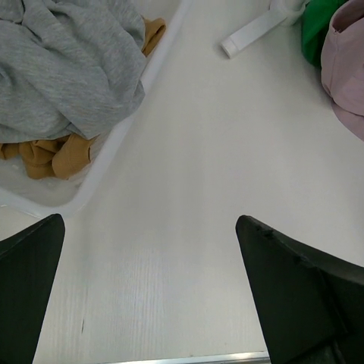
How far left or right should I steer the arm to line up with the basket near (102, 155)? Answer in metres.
It comes to 0.051 m to the left.
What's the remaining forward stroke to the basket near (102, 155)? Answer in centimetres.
Approximately 12.6 cm.
